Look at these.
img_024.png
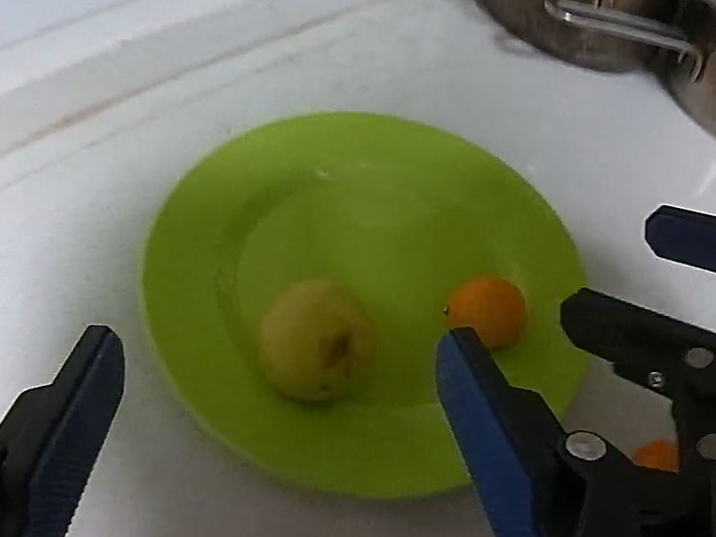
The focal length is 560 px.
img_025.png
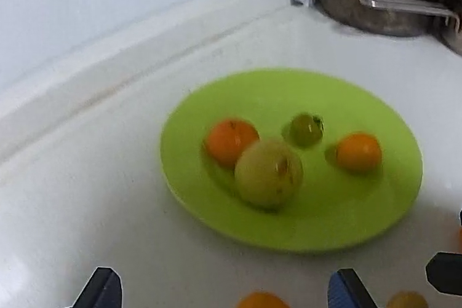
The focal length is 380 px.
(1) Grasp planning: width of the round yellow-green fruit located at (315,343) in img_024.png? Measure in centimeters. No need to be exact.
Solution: I'd estimate 5cm.
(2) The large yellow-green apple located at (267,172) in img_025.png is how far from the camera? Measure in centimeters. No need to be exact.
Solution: Maybe 24cm.
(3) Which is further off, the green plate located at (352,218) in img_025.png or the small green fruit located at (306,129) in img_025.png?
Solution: My answer is the small green fruit.
